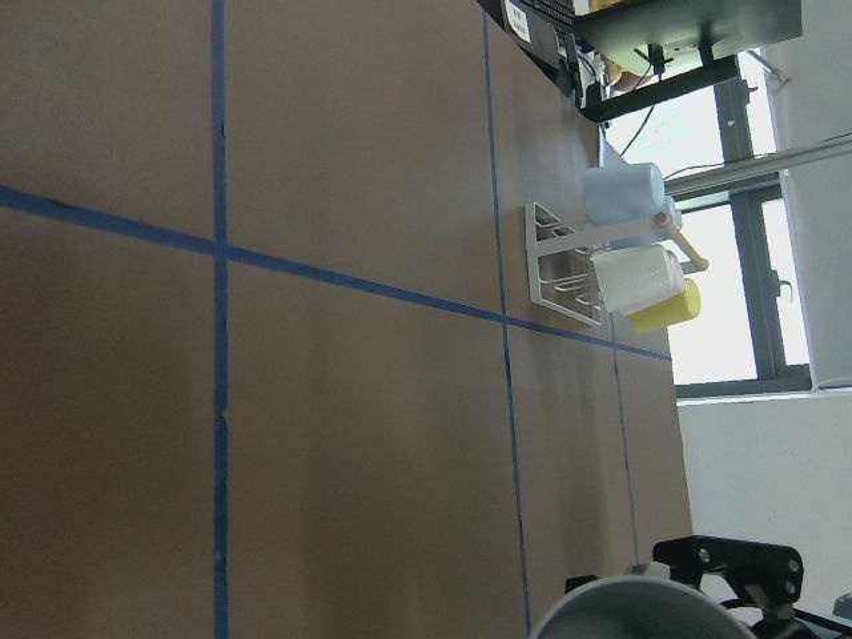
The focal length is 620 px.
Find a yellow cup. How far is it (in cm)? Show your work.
Location: (682, 306)
Edges: (637, 332), (698, 293)
Apparent size = sqrt((698 - 637)**2 + (332 - 293)**2) = 72 px
Real size ~ 9.4 cm
Depth = focal length * real size / apparent size = 620 * 9.4 / 72 = 80.9 cm
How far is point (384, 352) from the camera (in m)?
0.53
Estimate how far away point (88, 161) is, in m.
0.33
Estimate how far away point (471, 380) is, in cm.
63.9
